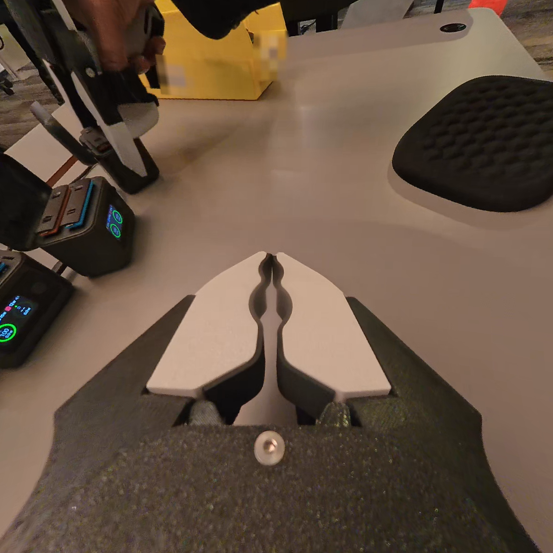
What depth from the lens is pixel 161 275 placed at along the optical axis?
219mm

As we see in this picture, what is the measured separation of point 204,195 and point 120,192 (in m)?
0.112

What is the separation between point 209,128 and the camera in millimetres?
345

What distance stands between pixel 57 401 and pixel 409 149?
1.120 feet

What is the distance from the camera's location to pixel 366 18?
4.363 feet

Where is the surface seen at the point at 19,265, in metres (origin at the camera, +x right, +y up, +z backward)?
(-0.185, 0.008, -0.180)

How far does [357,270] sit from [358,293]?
0.020m

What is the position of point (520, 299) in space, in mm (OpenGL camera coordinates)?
(154, -14, -161)

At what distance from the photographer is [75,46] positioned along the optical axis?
185 millimetres

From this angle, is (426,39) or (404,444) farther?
(426,39)

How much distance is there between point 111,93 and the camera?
0.221 meters

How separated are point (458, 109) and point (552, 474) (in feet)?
0.928

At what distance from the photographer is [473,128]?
22.4 cm

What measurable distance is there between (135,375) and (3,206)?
0.218 m

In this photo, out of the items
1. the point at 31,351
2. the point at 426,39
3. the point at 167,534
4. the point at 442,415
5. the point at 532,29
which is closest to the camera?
the point at 167,534

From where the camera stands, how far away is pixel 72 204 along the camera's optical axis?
198mm

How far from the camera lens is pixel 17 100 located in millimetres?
2835

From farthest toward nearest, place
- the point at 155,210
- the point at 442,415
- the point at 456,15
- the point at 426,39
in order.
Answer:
the point at 456,15 > the point at 426,39 > the point at 155,210 > the point at 442,415

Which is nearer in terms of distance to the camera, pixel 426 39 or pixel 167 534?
pixel 167 534

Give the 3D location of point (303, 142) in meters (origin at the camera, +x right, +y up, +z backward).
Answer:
(0.032, 0.156, -0.292)

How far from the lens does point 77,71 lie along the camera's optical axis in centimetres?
19.2

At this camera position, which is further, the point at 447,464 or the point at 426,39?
the point at 426,39

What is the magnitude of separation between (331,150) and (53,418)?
32.4cm
